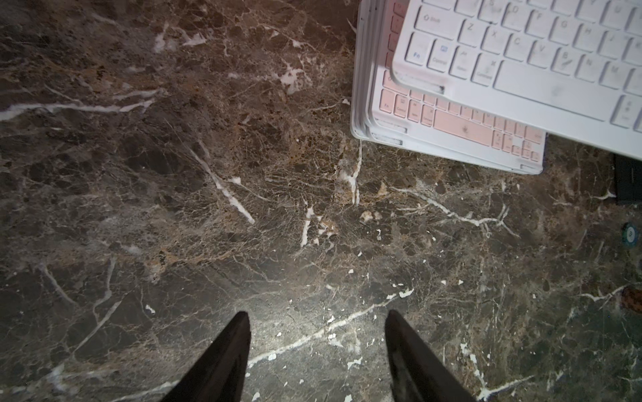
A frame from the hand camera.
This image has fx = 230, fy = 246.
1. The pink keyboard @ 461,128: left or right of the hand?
right
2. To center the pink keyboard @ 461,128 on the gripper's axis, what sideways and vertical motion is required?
right 0.16 m and up 0.04 m
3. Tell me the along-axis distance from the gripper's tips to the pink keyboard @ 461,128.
0.18 m
